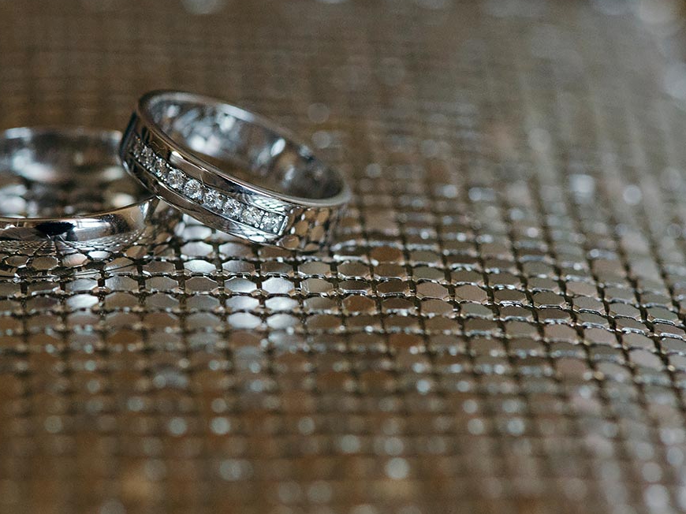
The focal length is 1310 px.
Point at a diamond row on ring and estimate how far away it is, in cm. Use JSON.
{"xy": [204, 191], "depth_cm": 11.1}
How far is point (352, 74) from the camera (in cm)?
14.9
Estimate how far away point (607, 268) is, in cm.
11.9
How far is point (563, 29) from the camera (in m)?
0.162
